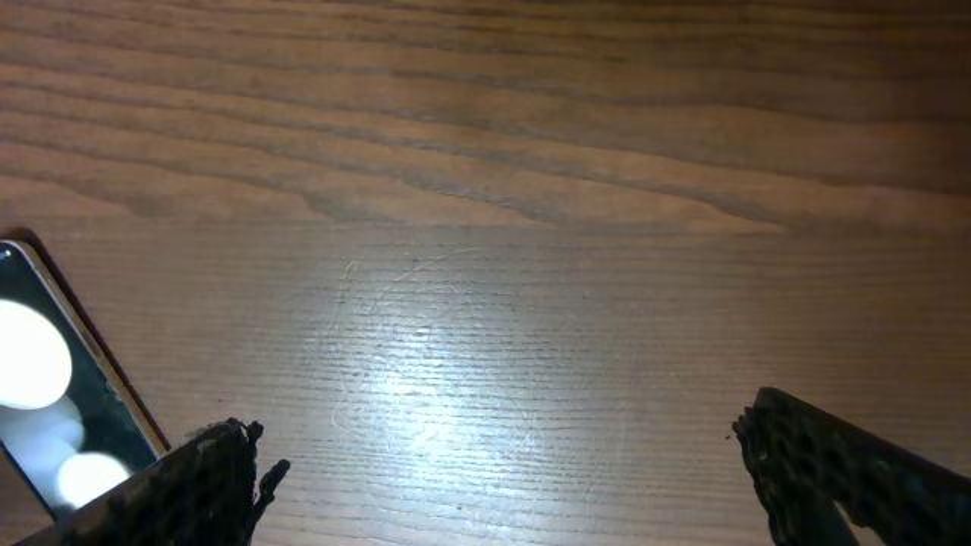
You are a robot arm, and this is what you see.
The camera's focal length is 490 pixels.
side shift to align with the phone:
Left by 19.4 centimeters.
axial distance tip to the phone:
10.8 centimeters.
